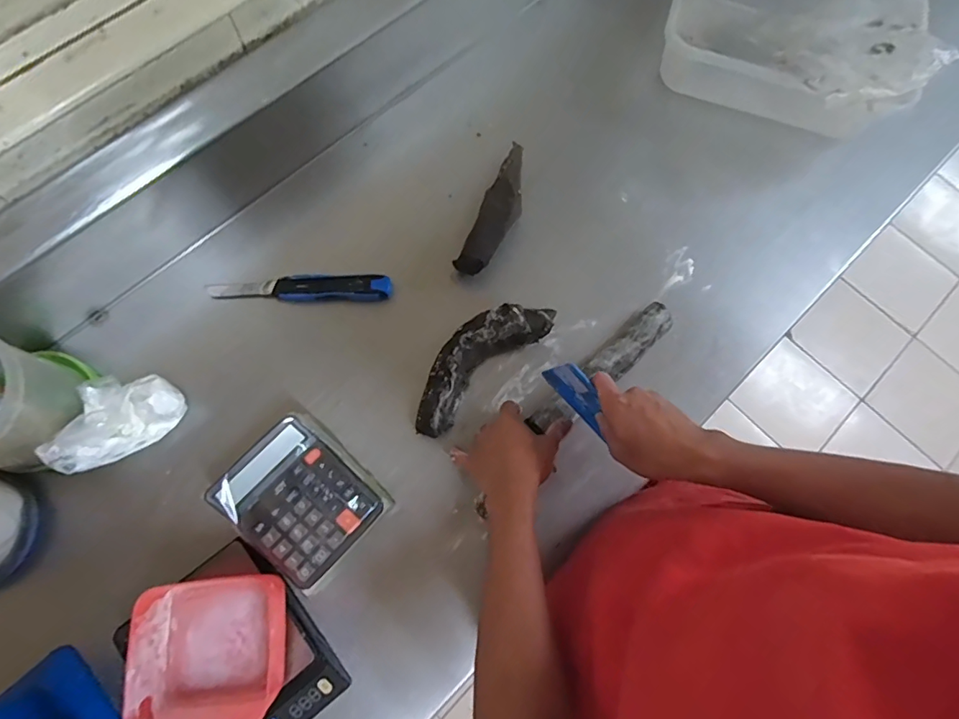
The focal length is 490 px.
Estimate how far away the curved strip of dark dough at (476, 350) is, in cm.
61.8
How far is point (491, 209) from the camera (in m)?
0.646
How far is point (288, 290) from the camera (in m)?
0.643
